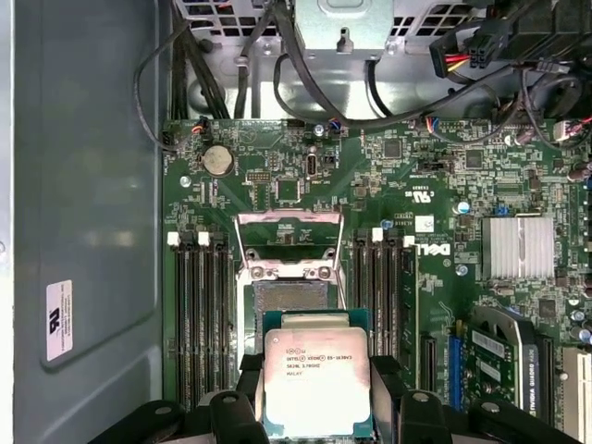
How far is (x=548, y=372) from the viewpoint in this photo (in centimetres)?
24.9

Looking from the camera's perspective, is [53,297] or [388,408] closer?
[388,408]

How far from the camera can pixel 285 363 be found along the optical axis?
0.468ft

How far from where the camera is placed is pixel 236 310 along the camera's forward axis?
25.7 cm

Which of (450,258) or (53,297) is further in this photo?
(450,258)

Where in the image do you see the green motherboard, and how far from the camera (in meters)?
(278, 166), 0.259 meters

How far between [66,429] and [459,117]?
300mm

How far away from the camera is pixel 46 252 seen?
14.0 cm

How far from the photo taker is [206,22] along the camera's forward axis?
24.8 centimetres

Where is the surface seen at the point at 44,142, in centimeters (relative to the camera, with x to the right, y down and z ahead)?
(-9.6, -3.2, 13.8)

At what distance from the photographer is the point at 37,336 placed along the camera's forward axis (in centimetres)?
13.5

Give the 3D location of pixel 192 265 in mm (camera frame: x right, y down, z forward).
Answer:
(-72, 27, 254)

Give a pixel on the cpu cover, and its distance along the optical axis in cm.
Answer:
[289,242], 25.8 cm

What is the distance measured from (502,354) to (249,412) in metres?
0.161

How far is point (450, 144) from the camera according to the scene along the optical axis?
0.850 feet

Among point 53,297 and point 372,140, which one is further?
point 372,140

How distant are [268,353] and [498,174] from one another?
0.212 m

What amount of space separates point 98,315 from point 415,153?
0.221 metres

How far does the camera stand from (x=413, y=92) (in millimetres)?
273

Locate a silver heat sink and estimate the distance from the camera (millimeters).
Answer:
(518, 248), 247 millimeters
